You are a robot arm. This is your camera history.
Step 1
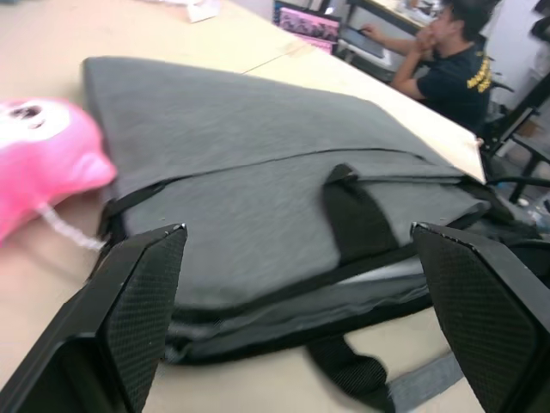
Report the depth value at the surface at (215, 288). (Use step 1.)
Roughly 15.4 cm
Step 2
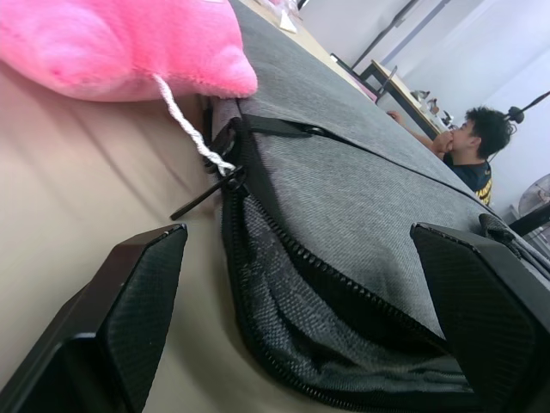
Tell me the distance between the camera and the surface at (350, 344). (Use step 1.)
Roughly 22.1 cm
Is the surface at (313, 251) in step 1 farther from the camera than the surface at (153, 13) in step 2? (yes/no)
Yes
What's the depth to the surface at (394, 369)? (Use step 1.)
Roughly 21.8 cm
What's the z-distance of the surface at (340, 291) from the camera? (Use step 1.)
Roughly 18.3 cm
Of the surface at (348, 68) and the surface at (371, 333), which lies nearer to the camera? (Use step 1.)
The surface at (371, 333)
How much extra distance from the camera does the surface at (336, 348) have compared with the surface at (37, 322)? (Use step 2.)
Roughly 2.6 cm
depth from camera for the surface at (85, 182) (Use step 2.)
Roughly 10.8 cm
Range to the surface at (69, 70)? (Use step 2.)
Roughly 10.4 cm
